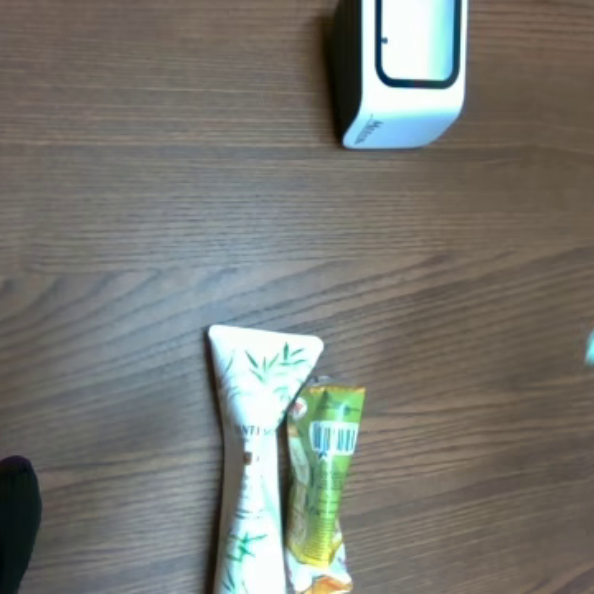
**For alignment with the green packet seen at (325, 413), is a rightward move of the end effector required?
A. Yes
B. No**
A

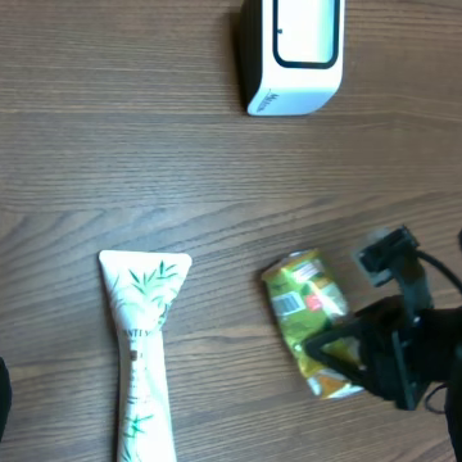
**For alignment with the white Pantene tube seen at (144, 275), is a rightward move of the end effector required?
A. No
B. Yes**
A

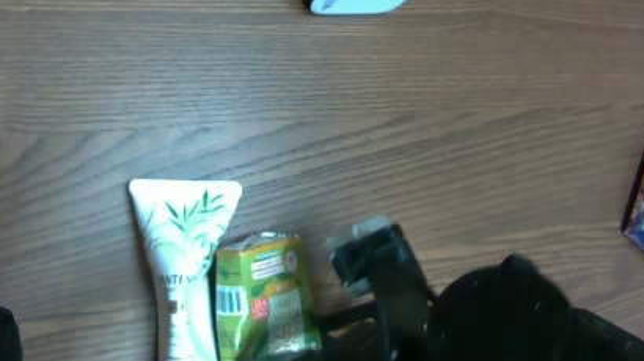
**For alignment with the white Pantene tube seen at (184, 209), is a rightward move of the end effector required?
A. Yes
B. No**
B

